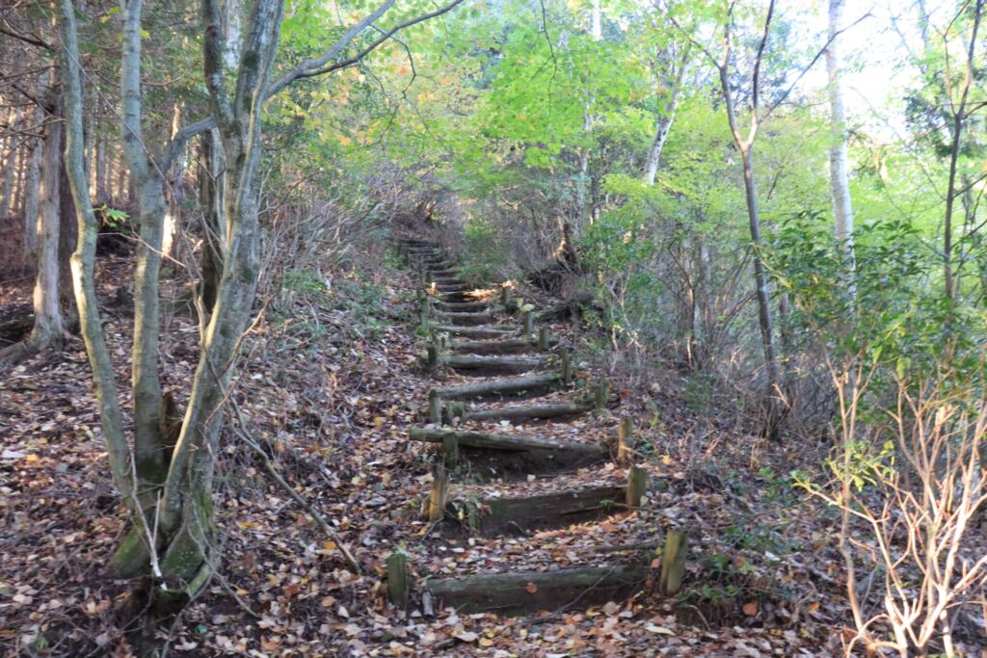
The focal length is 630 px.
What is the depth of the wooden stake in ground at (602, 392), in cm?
793.0
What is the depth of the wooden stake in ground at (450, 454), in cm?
658.6
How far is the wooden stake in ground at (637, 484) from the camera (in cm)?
566.2
